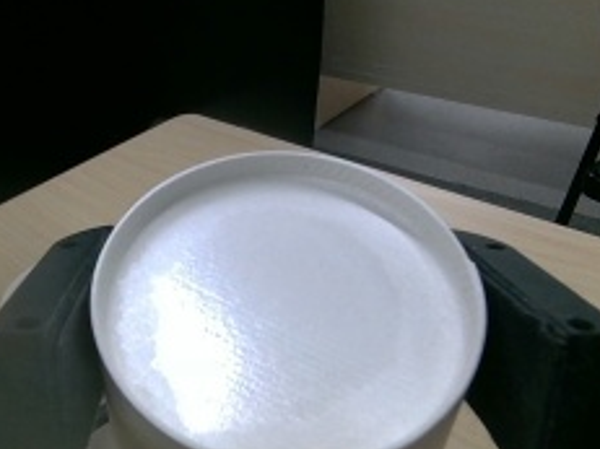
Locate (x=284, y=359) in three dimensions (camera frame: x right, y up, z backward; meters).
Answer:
(-0.002, -0.018, -0.076)

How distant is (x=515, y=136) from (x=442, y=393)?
1979mm

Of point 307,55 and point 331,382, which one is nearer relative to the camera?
point 331,382

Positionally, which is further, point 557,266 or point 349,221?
point 557,266

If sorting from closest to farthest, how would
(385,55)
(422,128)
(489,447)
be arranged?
1. (489,447)
2. (385,55)
3. (422,128)

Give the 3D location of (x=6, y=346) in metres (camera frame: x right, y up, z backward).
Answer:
(-0.035, -0.015, -0.063)

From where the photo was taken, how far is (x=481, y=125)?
1978 mm

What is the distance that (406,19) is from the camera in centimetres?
170.2

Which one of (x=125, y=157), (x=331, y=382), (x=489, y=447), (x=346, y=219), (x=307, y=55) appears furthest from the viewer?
(x=307, y=55)

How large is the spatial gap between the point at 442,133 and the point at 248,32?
100.8 cm

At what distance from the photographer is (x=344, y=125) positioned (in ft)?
7.29

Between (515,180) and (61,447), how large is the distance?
1.96m

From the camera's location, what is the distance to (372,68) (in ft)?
6.07

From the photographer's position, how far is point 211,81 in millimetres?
1205

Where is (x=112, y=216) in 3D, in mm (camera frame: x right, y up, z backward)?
(-179, 8, -521)

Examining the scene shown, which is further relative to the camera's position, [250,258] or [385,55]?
[385,55]

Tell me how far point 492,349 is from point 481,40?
5.468ft

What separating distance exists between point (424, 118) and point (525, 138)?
352 millimetres

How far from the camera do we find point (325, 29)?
1880 mm

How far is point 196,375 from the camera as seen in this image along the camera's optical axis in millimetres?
73

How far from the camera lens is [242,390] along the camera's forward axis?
7.2 centimetres

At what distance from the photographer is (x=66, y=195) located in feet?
1.82
